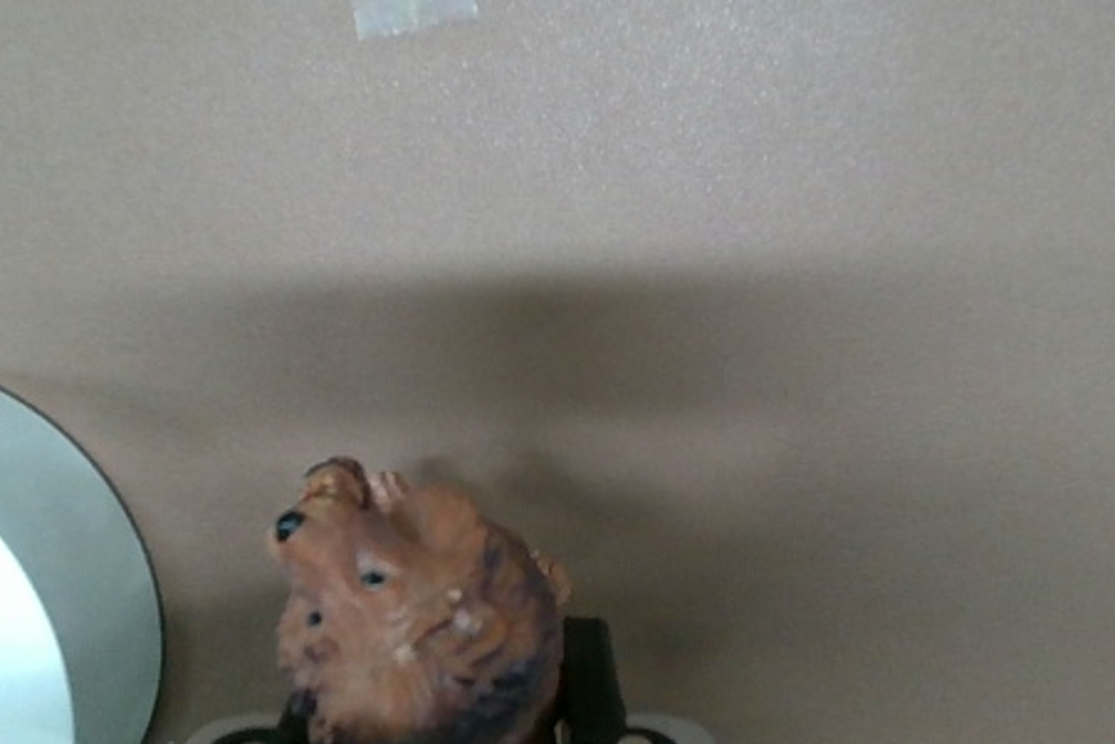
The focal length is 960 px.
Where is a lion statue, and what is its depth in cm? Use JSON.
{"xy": [419, 631], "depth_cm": 11.3}
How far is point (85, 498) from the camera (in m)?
0.189
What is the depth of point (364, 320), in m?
0.188
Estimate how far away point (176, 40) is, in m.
0.181
